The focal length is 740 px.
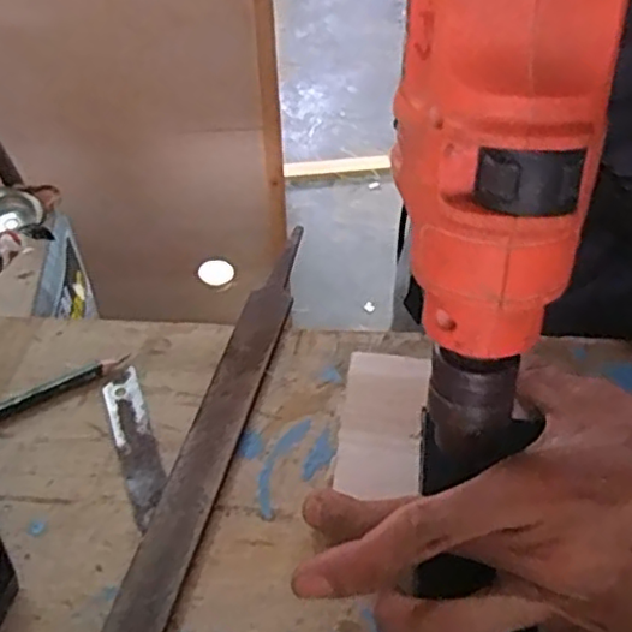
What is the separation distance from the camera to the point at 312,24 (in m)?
2.269

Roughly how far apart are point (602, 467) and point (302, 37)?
2.179 metres

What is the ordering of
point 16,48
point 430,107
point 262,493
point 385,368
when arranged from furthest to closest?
point 16,48 > point 385,368 > point 262,493 > point 430,107

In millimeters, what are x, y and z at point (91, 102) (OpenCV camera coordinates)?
(-308, -296, 1047)

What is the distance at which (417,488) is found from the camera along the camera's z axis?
1.041 feet

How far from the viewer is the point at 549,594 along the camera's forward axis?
0.251m

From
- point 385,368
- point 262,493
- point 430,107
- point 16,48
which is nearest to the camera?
point 430,107

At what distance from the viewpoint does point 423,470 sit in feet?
1.040

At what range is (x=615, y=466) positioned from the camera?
0.842ft

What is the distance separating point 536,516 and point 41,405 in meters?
0.238

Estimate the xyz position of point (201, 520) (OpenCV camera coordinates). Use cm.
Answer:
(-4.7, 8.6, 31.6)

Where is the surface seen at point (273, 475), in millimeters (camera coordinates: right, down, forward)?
(-18, 72, 336)

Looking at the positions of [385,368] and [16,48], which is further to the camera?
[16,48]

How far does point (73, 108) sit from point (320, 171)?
0.829m

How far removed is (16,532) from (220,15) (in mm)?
815

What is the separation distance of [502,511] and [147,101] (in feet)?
3.066

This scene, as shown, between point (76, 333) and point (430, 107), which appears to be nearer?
point (430, 107)

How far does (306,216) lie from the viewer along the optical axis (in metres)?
1.712

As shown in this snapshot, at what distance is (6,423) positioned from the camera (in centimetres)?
35.8

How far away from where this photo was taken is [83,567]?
0.310m

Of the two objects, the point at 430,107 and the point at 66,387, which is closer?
the point at 430,107

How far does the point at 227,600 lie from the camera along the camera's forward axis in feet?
0.977

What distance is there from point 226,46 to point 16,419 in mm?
770
